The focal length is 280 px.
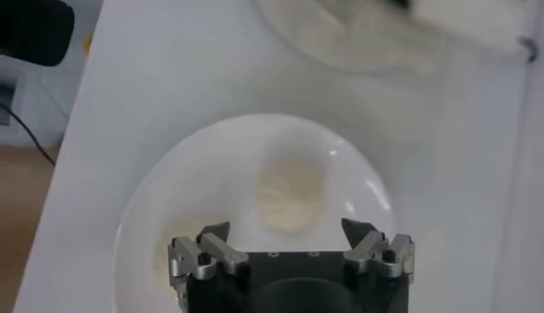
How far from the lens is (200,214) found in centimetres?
29.8

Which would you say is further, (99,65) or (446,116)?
(446,116)

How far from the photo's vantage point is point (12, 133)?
72.3cm

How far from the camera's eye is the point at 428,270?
38.7 centimetres

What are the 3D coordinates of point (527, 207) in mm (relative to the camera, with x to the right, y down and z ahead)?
(377, 69, 412)

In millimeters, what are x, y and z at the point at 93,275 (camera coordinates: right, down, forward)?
(-181, 113, 277)

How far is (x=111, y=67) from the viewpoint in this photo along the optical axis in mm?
288

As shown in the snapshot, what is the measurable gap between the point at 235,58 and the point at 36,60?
67.3cm

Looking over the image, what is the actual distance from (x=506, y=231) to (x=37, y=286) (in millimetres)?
600

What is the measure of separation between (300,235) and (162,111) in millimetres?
207

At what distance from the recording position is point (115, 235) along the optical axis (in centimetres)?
28.3

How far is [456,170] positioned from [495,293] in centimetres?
19.7

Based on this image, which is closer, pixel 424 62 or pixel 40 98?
pixel 424 62

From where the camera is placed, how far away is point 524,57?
445 mm

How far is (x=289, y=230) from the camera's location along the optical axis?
1.070 feet

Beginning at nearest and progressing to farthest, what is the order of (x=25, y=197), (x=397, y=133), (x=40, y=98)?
(x=397, y=133)
(x=40, y=98)
(x=25, y=197)

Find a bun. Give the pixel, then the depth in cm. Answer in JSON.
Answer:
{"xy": [289, 191], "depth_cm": 32.6}

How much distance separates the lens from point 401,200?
37.7cm
